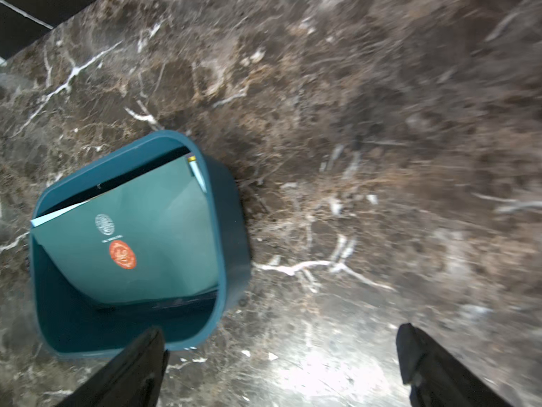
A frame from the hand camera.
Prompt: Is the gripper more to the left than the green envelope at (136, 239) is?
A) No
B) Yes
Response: A

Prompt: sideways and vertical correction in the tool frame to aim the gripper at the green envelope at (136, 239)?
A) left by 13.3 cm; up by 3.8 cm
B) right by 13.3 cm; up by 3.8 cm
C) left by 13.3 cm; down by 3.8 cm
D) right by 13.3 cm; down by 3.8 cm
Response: C

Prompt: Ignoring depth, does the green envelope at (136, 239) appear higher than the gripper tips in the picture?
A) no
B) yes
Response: B

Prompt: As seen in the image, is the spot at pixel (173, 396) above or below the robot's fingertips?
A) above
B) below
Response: B

